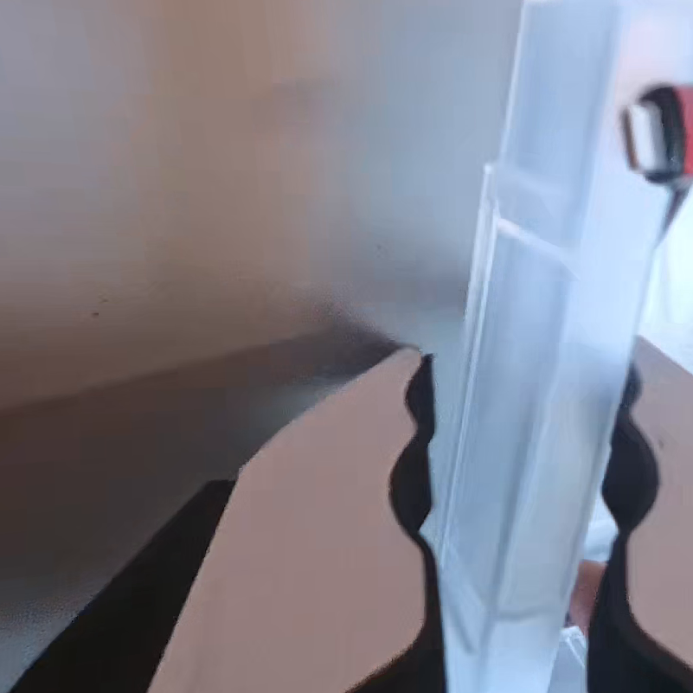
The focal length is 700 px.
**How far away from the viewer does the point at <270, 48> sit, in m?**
Approximately 0.123 m

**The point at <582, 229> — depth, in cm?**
Approximately 9.1 cm

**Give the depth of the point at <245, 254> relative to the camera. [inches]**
Approximately 5.3 in

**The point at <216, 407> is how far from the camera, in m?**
Approximately 0.143 m

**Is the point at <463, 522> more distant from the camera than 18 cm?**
No

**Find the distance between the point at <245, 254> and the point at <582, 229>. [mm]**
Approximately 64 mm

